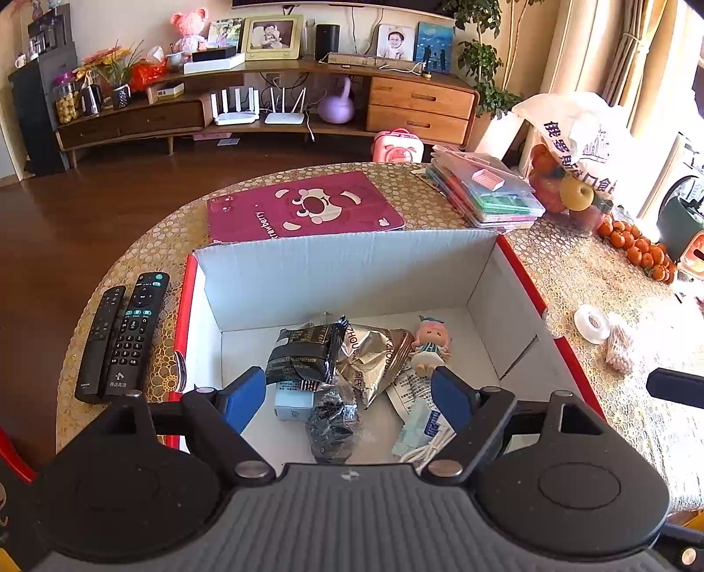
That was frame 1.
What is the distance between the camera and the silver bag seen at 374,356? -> From the lens, the silver bag seen at 374,356 is about 10.8 inches away.
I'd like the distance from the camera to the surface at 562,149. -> The surface at 562,149 has a depth from the camera of 16.6 inches.
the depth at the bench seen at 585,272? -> The bench seen at 585,272 lies at roughly 17.2 inches from the camera.
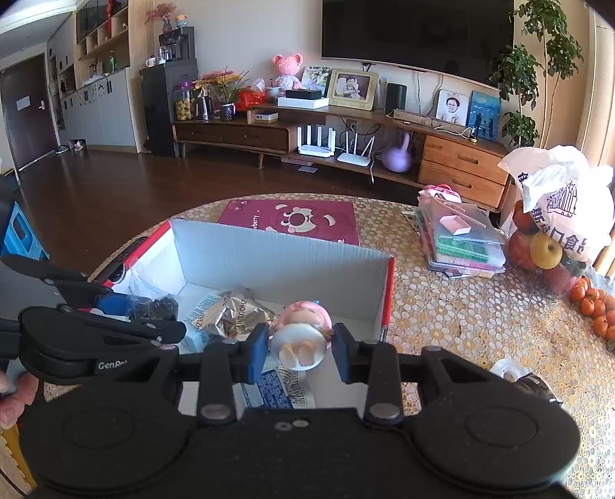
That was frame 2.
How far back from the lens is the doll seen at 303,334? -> The distance between the lens and the doll seen at 303,334 is 5.1 inches.
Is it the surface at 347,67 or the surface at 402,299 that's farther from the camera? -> Between the surface at 347,67 and the surface at 402,299, the more distant from the lens is the surface at 347,67.
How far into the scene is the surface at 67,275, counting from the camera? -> The distance between the lens and the surface at 67,275 is 6.3 inches.
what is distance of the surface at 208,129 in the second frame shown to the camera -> From where the picture was taken, the surface at 208,129 in the second frame shown is about 77.2 inches away.
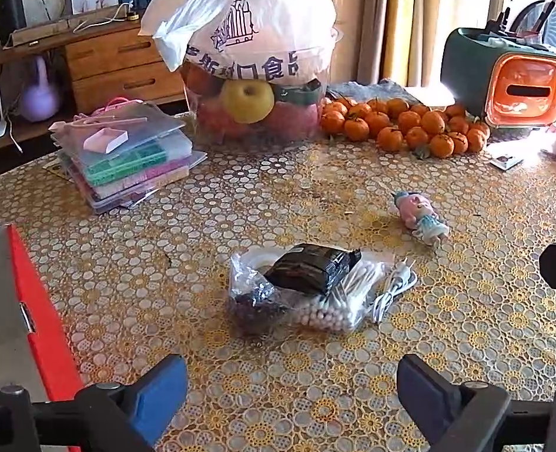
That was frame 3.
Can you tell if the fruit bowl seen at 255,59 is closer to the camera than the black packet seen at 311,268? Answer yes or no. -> no
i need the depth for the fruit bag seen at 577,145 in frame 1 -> From where the picture was taken, the fruit bag seen at 577,145 in frame 1 is about 13.2 inches away.
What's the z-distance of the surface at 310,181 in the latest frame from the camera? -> Seen from the camera, the surface at 310,181 in the latest frame lies at a depth of 20.5 inches.
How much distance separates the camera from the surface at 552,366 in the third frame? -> The depth of the surface at 552,366 in the third frame is 11.8 inches.
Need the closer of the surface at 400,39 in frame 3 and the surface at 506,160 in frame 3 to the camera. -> Of the two, the surface at 400,39 in frame 3 and the surface at 506,160 in frame 3, the one nearest the camera is the surface at 506,160 in frame 3.
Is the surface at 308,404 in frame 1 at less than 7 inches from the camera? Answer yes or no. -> no
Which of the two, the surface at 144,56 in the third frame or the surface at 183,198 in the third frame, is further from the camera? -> Measured from the camera, the farther of the surface at 144,56 in the third frame and the surface at 183,198 in the third frame is the surface at 144,56 in the third frame.
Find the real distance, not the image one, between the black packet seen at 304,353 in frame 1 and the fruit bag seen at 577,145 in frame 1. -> The estimated distance from the fruit bag seen at 577,145 in frame 1 to the black packet seen at 304,353 in frame 1 is 17.0 inches.
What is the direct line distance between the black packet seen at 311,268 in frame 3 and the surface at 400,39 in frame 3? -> As the crow flies, the black packet seen at 311,268 in frame 3 to the surface at 400,39 in frame 3 is 55.7 inches.
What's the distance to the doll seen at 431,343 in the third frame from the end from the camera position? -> By my estimate, the doll seen at 431,343 in the third frame from the end is 11.2 inches from the camera.
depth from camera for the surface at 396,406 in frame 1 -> Relative to the camera, the surface at 396,406 in frame 1 sits at a depth of 10.7 inches.
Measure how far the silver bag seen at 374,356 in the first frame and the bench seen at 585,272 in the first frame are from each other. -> The distance of the silver bag seen at 374,356 in the first frame from the bench seen at 585,272 in the first frame is about 16.1 inches.
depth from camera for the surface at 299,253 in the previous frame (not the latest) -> Relative to the camera, the surface at 299,253 in the previous frame (not the latest) sits at a depth of 12.4 inches.
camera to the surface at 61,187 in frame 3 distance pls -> The range from the camera to the surface at 61,187 in frame 3 is 20.9 inches.
